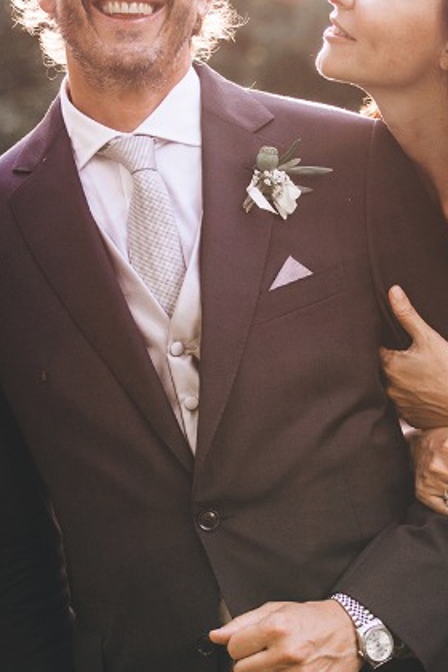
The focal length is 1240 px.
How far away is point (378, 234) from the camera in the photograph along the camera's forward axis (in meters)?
2.39

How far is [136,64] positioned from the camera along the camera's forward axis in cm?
246

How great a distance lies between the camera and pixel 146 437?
2292 mm

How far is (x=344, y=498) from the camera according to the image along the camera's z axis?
2325 millimetres

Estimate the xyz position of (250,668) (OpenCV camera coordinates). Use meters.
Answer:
(0.05, 0.56, 2.13)

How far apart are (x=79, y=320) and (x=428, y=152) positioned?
2.79ft

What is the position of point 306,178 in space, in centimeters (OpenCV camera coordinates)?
(16, -31, 243)

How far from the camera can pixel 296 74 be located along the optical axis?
873cm

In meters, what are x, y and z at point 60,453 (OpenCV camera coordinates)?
(-0.31, 0.22, 2.37)

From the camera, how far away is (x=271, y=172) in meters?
2.36

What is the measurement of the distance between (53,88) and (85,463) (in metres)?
7.64

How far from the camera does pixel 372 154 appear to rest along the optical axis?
2486mm

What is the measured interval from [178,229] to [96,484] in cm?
50

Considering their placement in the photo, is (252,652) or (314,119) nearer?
(252,652)

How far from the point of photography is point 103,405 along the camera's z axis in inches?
91.2

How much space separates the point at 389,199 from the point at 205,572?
31.4 inches

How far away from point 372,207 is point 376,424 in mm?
425

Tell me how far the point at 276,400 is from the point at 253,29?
671 centimetres

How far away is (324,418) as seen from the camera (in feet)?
7.56

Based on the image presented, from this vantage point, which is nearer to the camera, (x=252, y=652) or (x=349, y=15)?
(x=252, y=652)
